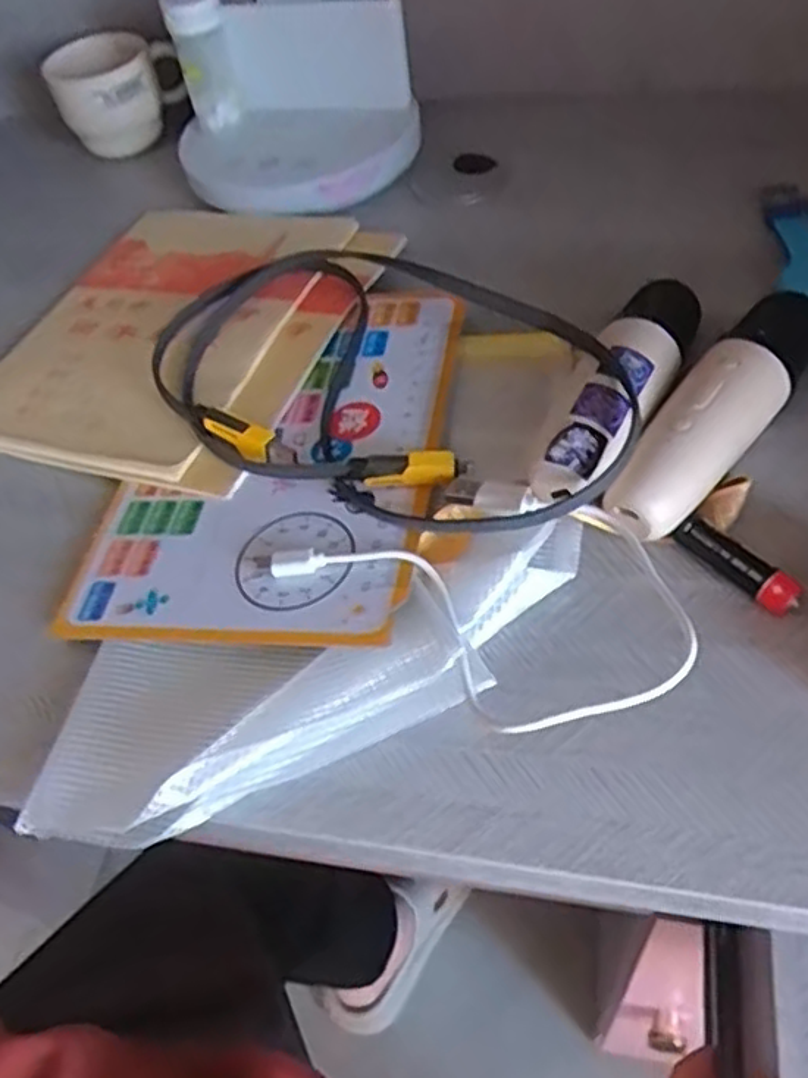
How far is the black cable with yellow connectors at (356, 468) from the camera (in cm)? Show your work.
Edge pixels: (177, 314), (620, 469)
Real span ≈ 20.0 cm
Span in pixels = √((620 - 177)² + (469 - 314)²) = 469 px
Focal length ≈ 850 px
Distance from the camera = focal length · real span / span in pixels = 850 · 20.0 / 469 = 36.2 cm
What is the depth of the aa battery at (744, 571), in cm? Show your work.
Edge pixels: (681, 524), (796, 608)
Real span ≈ 5.1 cm
Span in pixels = √((796 - 681)² + (608 - 524)²) = 142 px
Distance from the camera = focal length · real span / span in pixels = 850 · 5.1 / 142 = 30.5 cm
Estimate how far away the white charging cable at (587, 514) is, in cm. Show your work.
Edge pixels: (277, 578), (627, 525)
Real span ≈ 12.4 cm
Span in pixels = √((627 - 277)² + (578 - 525)²) = 354 px
Distance from the camera = focal length · real span / span in pixels = 850 · 12.4 / 354 = 29.8 cm
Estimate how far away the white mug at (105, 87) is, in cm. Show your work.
Edge pixels: (47, 89), (186, 90)
Real span ≈ 8.7 cm
Span in pixels = √((186 - 47)² + (90 - 89)²) = 139 px
Distance from the camera = focal length · real span / span in pixels = 850 · 8.7 / 139 = 53.2 cm
